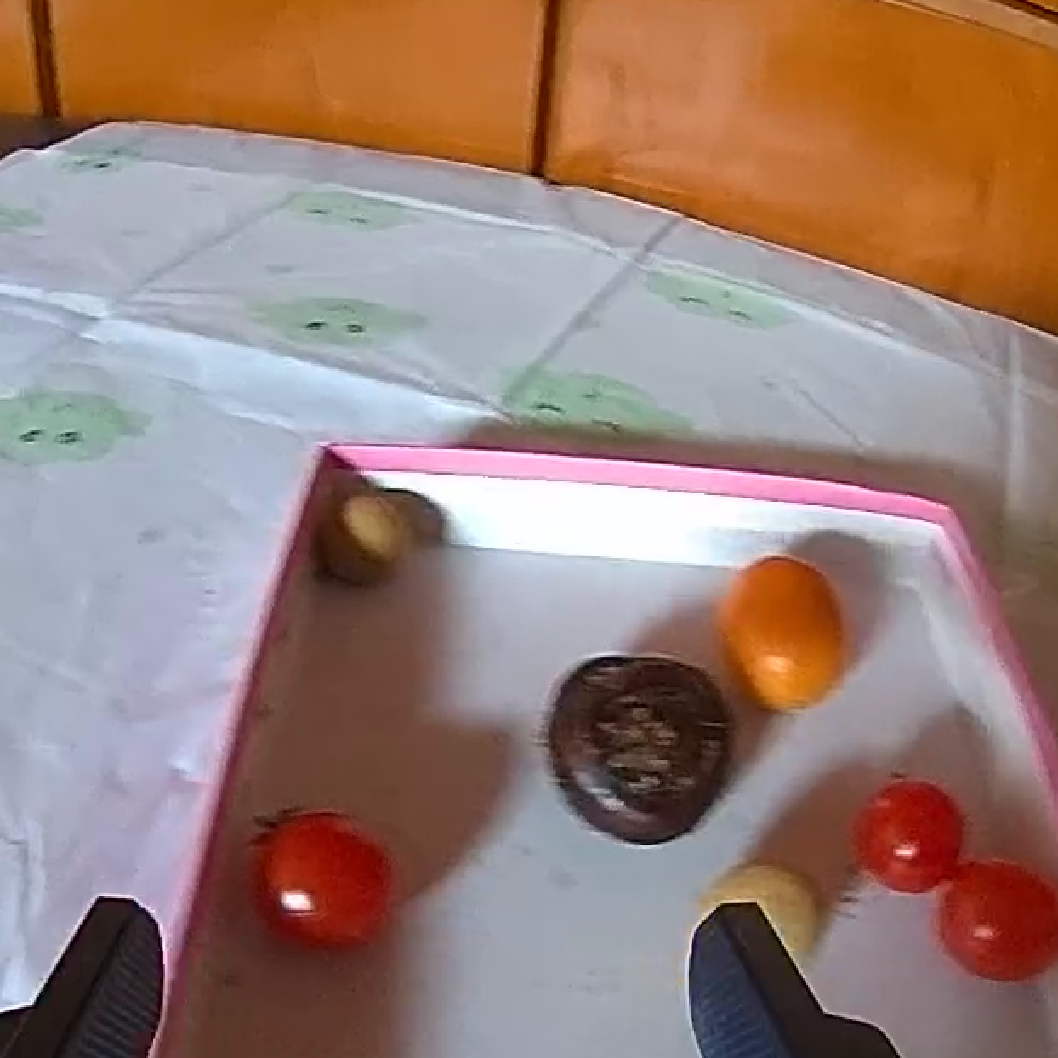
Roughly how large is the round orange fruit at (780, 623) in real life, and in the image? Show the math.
Real span ≈ 3.8 cm
Edge pixels: (759, 560), (808, 705)
Apparent span = √((808 - 759)² + (705 - 560)²) = 153 px
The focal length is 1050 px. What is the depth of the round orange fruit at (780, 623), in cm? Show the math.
Distance from the camera = focal length × real span / apparent span = 1050 × 3.8 / 153 = 26.1 cm
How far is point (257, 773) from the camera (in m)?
0.225
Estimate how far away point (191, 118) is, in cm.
61.9
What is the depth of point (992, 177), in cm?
42.9
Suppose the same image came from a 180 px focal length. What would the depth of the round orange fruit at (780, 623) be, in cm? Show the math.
Distance from the camera = focal length × real span / apparent span = 180 × 3.8 / 153 = 4.5 cm
